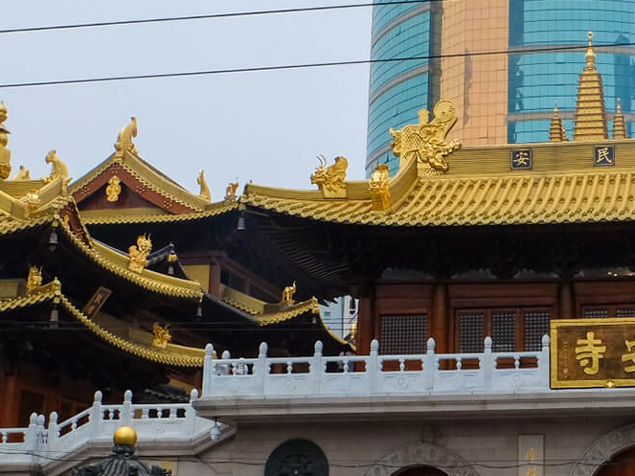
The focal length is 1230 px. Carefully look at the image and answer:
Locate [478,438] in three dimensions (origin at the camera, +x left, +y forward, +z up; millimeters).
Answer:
(-2932, 22513, -3665)

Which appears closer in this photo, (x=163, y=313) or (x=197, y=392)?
(x=197, y=392)

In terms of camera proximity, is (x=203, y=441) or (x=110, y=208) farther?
(x=110, y=208)

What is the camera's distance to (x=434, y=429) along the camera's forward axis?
22.7 m

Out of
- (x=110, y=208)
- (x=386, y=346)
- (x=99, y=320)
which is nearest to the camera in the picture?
(x=386, y=346)

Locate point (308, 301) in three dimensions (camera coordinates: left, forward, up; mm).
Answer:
(196, 37875, -1895)

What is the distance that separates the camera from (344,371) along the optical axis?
925 inches

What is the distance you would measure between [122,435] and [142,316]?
1783cm

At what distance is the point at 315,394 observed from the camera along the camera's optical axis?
22970mm

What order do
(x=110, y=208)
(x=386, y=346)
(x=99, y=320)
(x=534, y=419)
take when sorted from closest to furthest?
(x=534, y=419) → (x=386, y=346) → (x=99, y=320) → (x=110, y=208)

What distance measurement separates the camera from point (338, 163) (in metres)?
26.2

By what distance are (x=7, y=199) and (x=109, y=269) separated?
9.56 feet

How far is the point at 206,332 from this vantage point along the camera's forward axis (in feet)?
126

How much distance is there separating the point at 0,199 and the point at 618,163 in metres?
15.0

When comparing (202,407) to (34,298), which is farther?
(34,298)

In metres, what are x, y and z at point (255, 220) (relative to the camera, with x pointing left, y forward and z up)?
(1.24, 26.64, 0.37)

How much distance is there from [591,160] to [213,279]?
15623mm

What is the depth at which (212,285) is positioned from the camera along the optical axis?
39389 millimetres

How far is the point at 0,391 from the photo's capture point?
101 feet

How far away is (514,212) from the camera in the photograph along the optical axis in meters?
24.9

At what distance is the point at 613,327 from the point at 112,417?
36.8ft

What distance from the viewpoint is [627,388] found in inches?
835

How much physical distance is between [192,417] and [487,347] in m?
6.30
